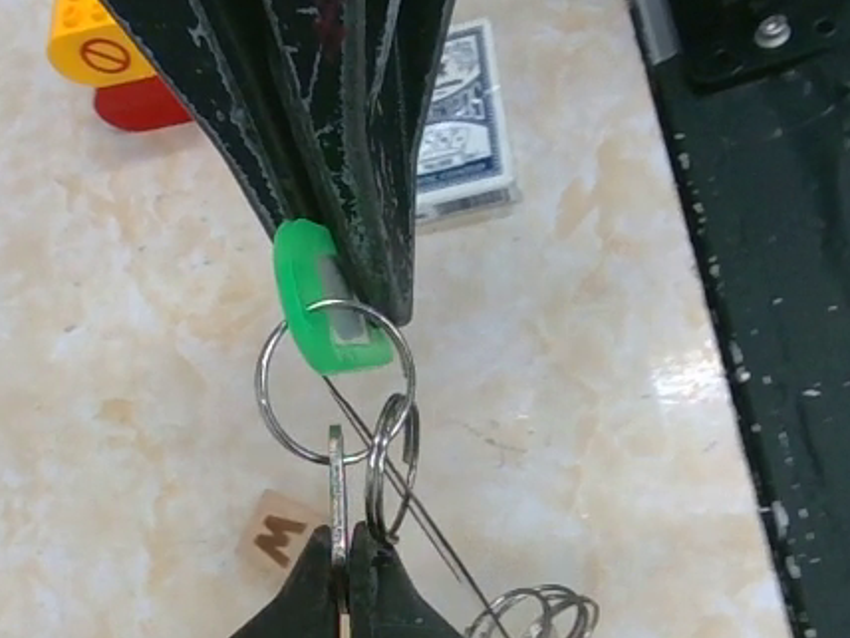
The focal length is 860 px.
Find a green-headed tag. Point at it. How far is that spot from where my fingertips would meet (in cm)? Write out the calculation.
Where the fingertips would meet: at (351, 545), depth ~ 14.9 cm
Green-headed tag: at (340, 342), depth ~ 12.4 cm
Forward = object depth - fingertip depth = 12.4 - 14.9 = -2.5 cm
Right of the fingertips ~ -0.2 cm
Down from the fingertips ~ -3.2 cm
Total distance = sqrt(forward**2 + right**2 + down**2) = sqrt((-2.5)**2 + (-0.2)**2 + (-3.2)**2) = 4.1 cm
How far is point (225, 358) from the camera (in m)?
0.415
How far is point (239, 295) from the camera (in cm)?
42.2
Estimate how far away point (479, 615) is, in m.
0.346
